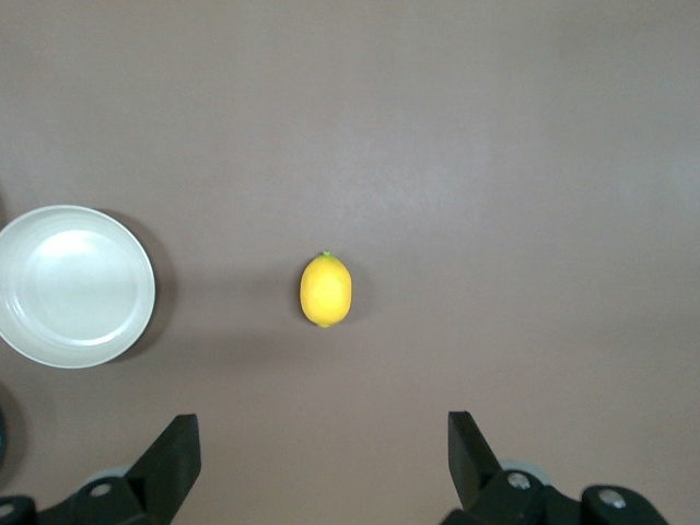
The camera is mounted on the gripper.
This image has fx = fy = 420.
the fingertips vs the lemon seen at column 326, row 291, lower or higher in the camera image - lower
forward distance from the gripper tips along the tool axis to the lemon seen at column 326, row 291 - 33.3 centimeters
